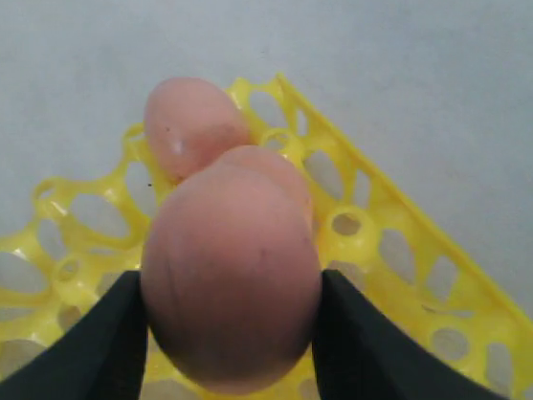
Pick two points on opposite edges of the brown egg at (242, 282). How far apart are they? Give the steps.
Real span ≈ 4.0 cm
Edge pixels: (142, 259), (318, 300)
Span in the image = √((318 - 142)² + (300 - 259)²) = 181 px
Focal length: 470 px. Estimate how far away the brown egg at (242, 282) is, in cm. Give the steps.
Depth = focal length × real span / span in the image = 470 × 4.0 / 181 = 10.4 cm
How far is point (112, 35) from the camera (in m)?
0.355
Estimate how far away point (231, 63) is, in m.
0.300
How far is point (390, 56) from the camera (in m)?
0.264
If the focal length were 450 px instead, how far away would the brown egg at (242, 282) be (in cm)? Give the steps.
Depth = focal length × real span / span in the image = 450 × 4.0 / 181 = 9.9 cm
